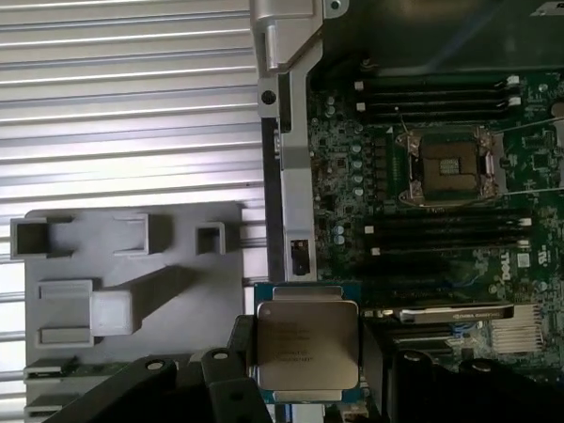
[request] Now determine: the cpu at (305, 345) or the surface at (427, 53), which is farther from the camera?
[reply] I'd go with the surface at (427, 53).
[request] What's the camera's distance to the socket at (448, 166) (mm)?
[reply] Close to 361 mm.
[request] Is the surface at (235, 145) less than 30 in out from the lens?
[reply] Yes
